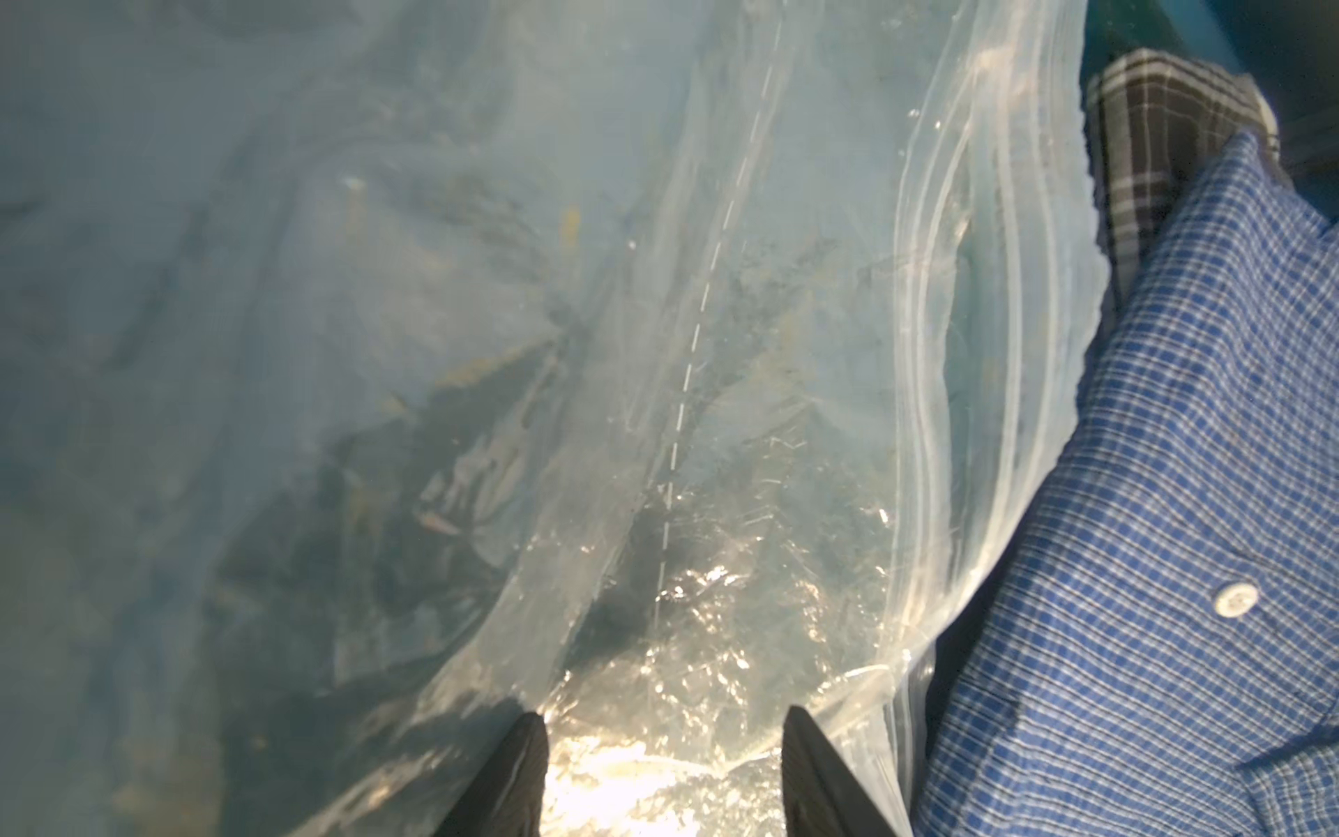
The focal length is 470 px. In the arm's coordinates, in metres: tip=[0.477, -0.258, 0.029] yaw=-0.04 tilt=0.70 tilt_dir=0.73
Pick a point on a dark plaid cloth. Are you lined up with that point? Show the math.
Dark plaid cloth: pixel (1169, 109)
Going straight down, the gripper lands at: (641, 665)
Gap right in the picture: about 0.195 m
Gap up in the picture: about 0.158 m
Picture right, in the arm's axes = (cos(yaw), sin(yaw)) = (cos(-0.04), sin(-0.04)) = (0.999, -0.040)
Picture up, in the arm's axes = (-sin(yaw), cos(yaw)) = (0.040, 0.999)
Move = gap right * picture right + gap up * picture up = 0.195 * (0.999, -0.040) + 0.158 * (0.040, 0.999) = (0.201, 0.150) m
Target = tip + move = (0.477, -0.258) + (0.201, 0.150) = (0.678, -0.108) m
Length of the move = sqrt(0.201^2 + 0.150^2) = 0.251 m
Lined up (within 0.02 m)? 0.251 >= 0.02, so no
